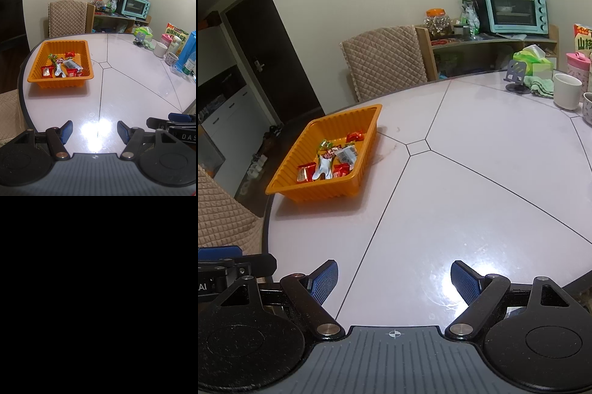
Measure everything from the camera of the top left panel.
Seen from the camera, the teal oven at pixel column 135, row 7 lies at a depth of 108.5 cm.
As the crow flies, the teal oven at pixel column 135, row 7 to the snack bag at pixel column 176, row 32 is 84.9 cm.
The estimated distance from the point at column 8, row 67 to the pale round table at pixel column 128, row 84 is 192.4 cm.
